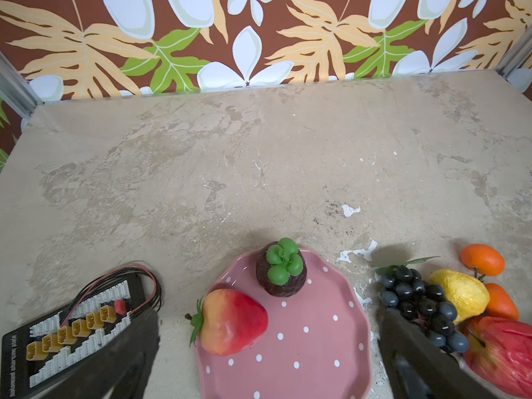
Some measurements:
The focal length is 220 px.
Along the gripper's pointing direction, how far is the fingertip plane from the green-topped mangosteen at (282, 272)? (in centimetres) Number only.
11.8

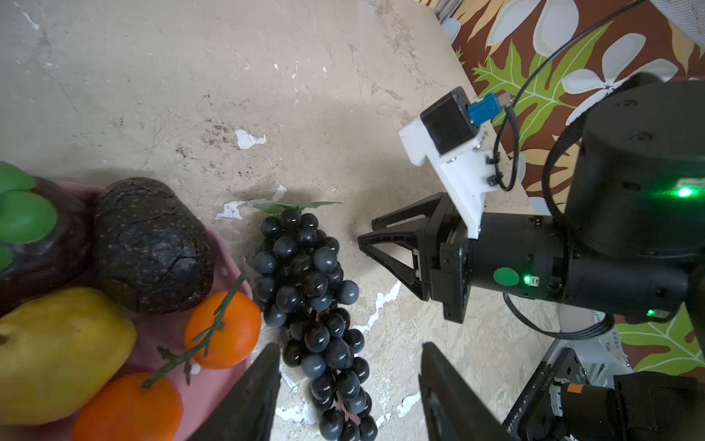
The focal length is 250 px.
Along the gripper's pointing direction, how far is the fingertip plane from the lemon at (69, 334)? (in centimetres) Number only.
1.4

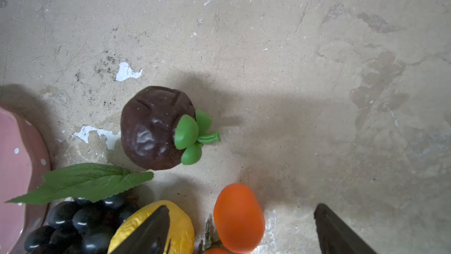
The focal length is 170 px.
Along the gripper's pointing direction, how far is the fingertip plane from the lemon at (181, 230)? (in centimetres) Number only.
1.6

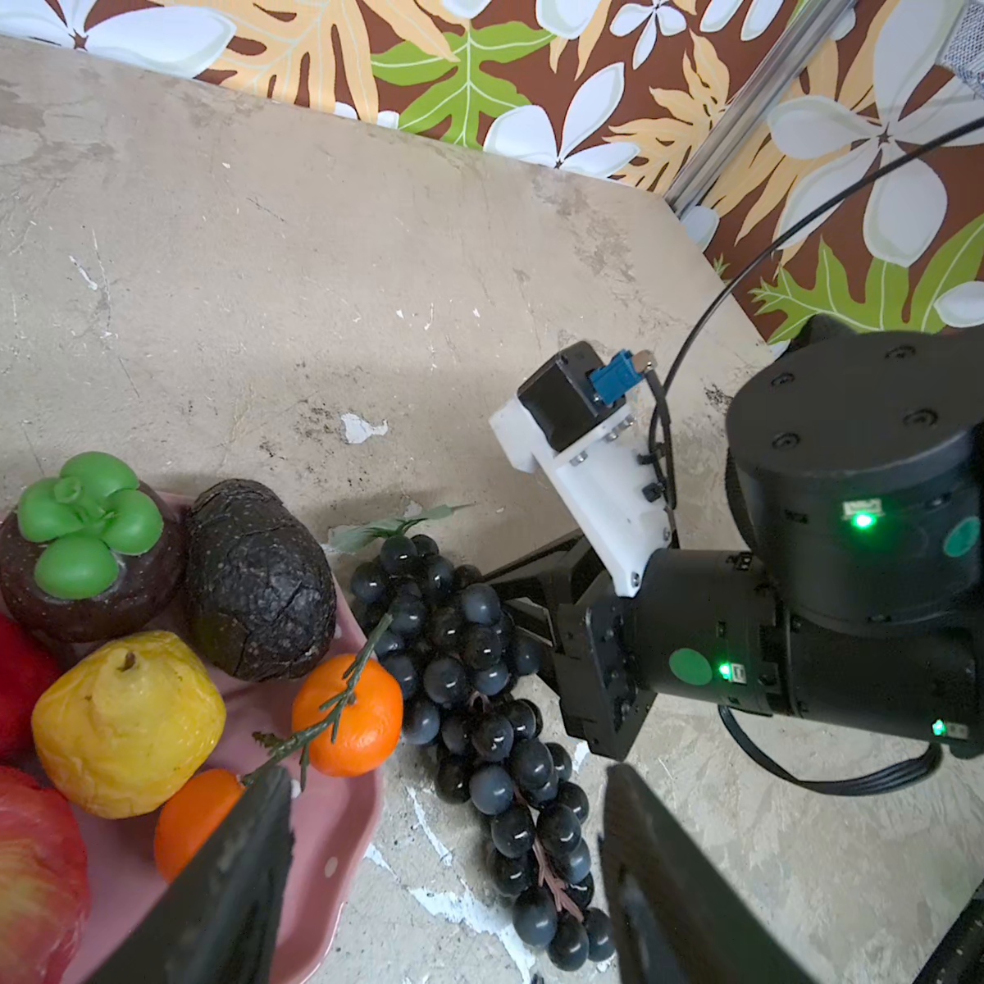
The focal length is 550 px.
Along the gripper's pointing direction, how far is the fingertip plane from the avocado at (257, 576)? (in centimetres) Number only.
10.5

